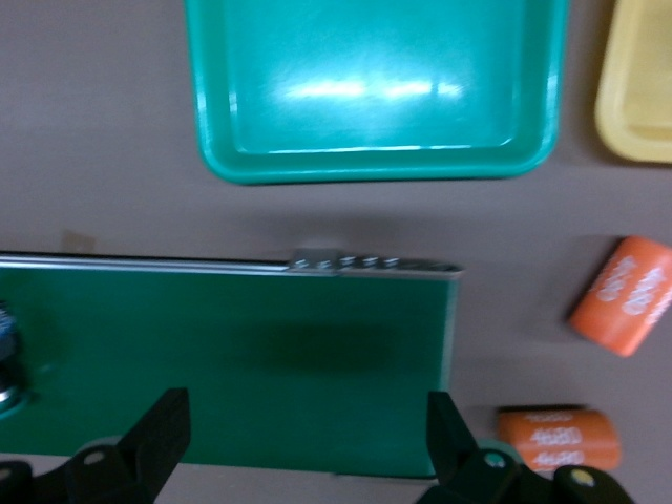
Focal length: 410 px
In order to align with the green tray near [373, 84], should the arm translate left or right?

right

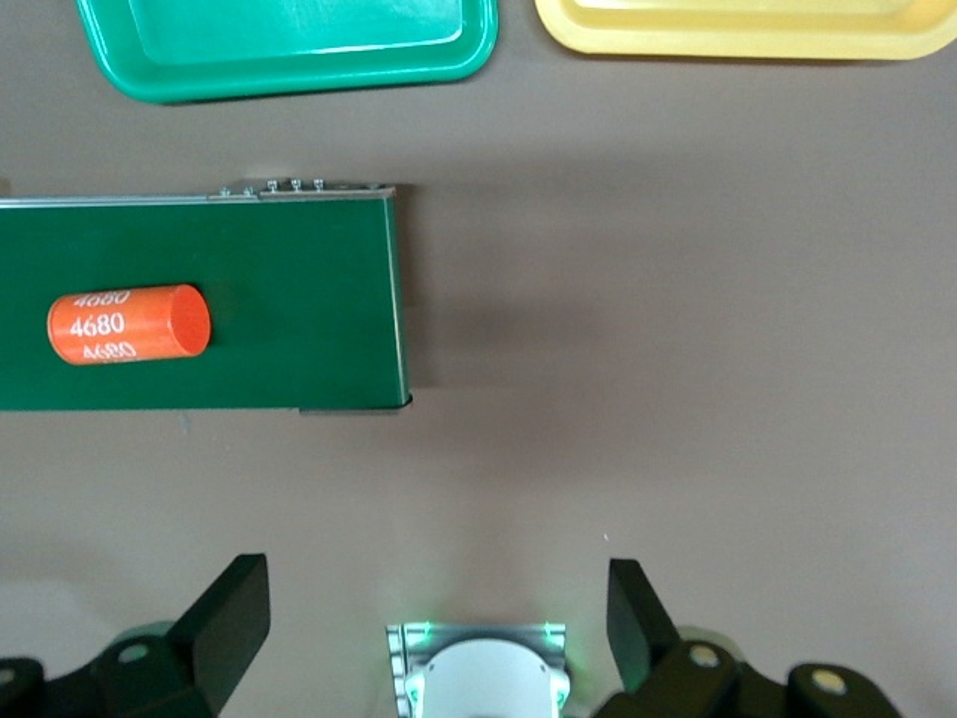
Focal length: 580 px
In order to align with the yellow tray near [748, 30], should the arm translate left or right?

right

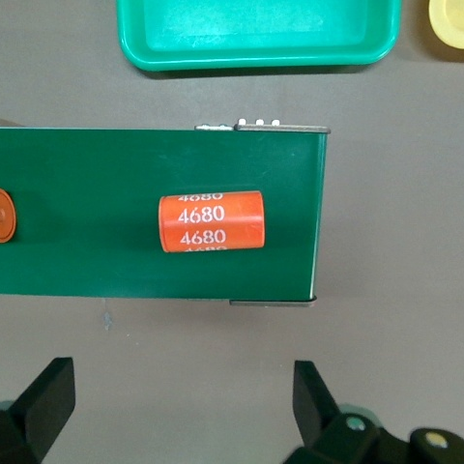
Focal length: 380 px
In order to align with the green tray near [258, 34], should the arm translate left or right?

right

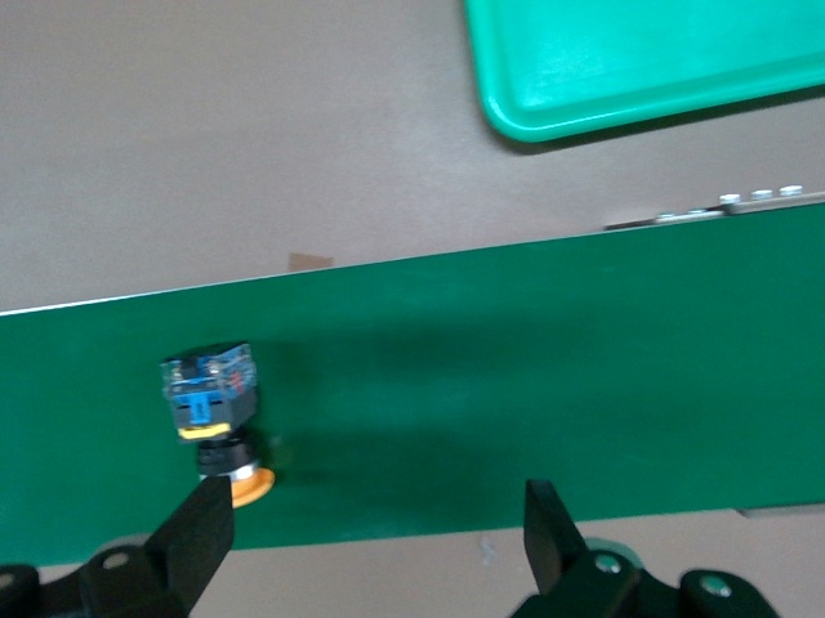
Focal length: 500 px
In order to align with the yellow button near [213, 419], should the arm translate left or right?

left

